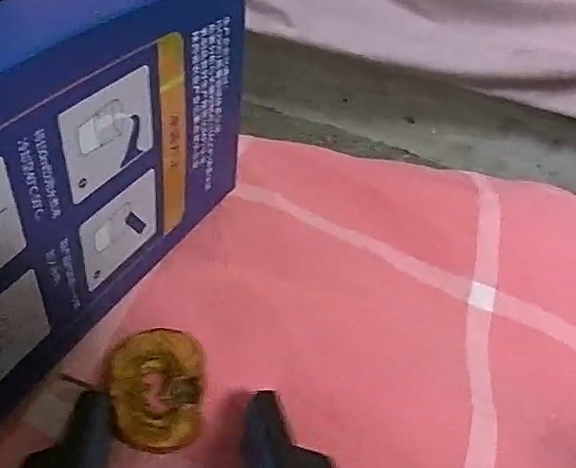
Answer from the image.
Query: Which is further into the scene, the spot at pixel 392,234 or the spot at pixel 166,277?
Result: The spot at pixel 392,234.
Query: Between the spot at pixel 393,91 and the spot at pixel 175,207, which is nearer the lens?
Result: The spot at pixel 175,207.
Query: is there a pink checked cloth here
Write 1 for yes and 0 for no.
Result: 1
